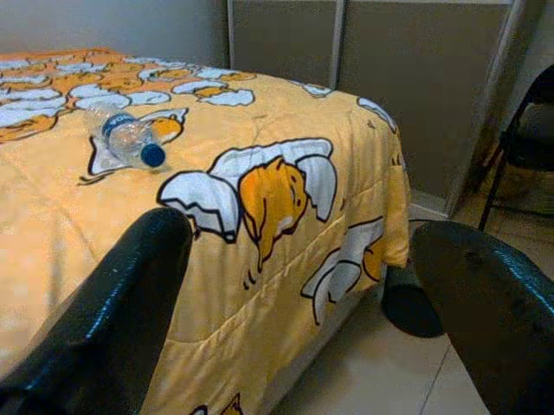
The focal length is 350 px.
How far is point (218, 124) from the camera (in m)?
0.611
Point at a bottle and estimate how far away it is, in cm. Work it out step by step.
Pixel: (130, 138)
Edges: (110, 152), (141, 121)
Apparent size = √((141 - 110)² + (152 - 121)²) = 44 px
Actual size ≈ 5.8 cm
Depth = focal length · actual size / apparent size = 350 · 5.8 / 44 = 46.1 cm
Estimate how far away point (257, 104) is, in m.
0.722
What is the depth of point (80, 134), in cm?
56.7
